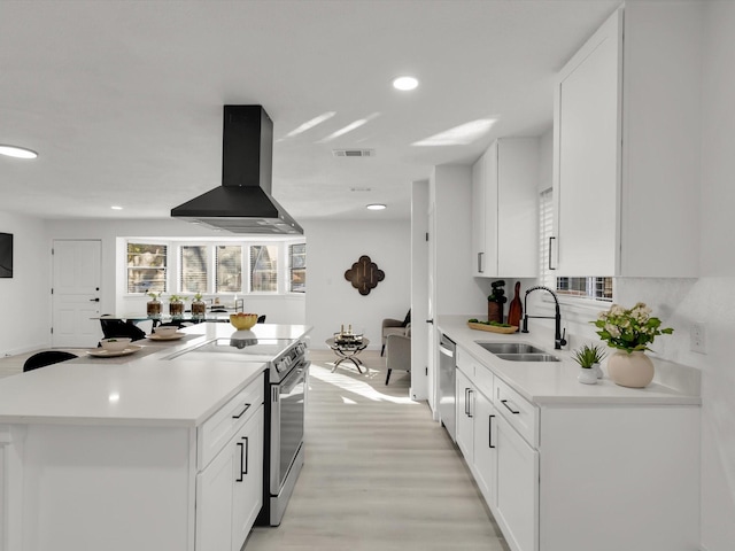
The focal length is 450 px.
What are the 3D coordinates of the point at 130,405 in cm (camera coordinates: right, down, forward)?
(-85, 47, 161)

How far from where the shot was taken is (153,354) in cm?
263

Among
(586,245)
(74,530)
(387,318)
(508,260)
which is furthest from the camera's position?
(387,318)

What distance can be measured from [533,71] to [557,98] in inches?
7.3

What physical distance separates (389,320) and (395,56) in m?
5.75

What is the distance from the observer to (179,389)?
183 centimetres

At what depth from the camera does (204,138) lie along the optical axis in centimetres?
337

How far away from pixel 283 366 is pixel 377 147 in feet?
6.47

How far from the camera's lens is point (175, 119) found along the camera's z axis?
9.76 ft

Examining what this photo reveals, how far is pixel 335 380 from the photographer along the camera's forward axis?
5777 millimetres

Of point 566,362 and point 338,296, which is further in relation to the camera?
point 338,296

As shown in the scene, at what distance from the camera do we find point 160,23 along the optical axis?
1.84m

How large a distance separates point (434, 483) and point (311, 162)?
2.81 m

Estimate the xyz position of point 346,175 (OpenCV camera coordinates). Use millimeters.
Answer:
(-218, -1032, 4633)

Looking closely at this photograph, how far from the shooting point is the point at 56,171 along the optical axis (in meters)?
4.48

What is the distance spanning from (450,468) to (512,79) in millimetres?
2546

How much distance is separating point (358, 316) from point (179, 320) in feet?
10.7

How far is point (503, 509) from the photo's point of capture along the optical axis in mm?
2189

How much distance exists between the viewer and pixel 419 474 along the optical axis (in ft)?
10.2

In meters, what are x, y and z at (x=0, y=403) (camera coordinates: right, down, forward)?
(-1.33, 0.47, 1.64)

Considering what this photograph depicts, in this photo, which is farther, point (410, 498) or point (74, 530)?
point (410, 498)

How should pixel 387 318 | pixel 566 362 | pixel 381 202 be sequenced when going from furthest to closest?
1. pixel 387 318
2. pixel 381 202
3. pixel 566 362

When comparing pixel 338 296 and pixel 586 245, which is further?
pixel 338 296
